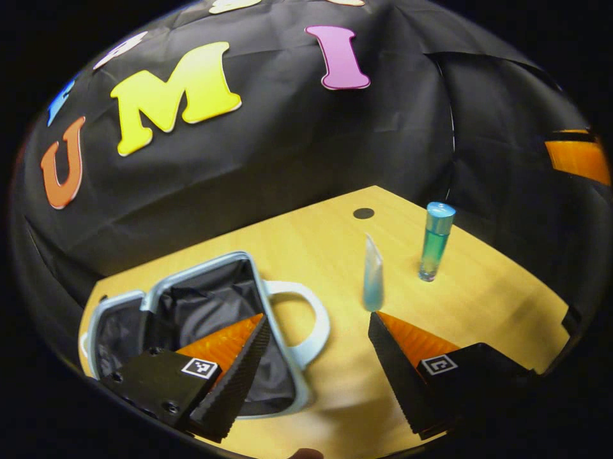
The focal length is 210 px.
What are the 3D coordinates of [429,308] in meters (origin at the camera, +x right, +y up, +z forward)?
(0.164, -0.121, 0.216)

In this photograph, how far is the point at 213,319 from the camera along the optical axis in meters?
0.259

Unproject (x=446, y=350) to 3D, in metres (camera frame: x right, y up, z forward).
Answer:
(0.069, -0.070, 0.065)

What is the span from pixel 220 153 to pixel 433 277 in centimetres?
50.2

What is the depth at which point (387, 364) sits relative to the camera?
8.7 centimetres

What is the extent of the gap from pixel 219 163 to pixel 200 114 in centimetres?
15.0

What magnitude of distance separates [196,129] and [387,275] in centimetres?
51.4

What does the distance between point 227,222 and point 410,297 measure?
452 mm

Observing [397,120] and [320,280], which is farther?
[397,120]

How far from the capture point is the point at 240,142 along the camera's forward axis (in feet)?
1.342

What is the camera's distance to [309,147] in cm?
46.7

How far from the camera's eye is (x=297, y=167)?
1.592ft

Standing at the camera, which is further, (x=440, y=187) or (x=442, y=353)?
(x=440, y=187)

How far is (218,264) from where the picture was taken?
30.5 centimetres

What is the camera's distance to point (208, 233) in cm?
49.2

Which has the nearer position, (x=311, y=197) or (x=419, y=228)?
(x=419, y=228)

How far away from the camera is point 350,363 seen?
180 mm
